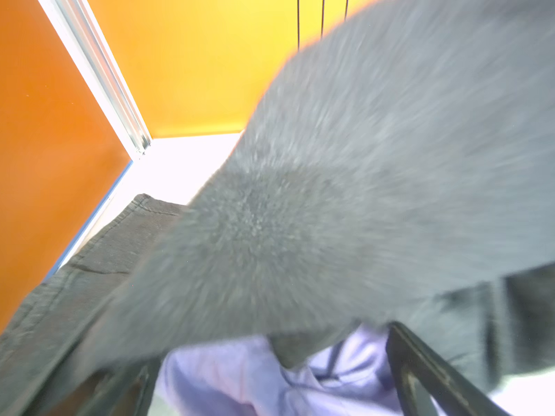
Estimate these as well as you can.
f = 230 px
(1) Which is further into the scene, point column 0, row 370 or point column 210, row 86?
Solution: Point column 210, row 86
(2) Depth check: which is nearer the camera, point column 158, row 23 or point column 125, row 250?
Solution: Point column 125, row 250
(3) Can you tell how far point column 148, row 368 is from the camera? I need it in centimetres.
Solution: Roughly 8.3 cm
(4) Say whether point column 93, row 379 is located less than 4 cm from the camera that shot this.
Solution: No
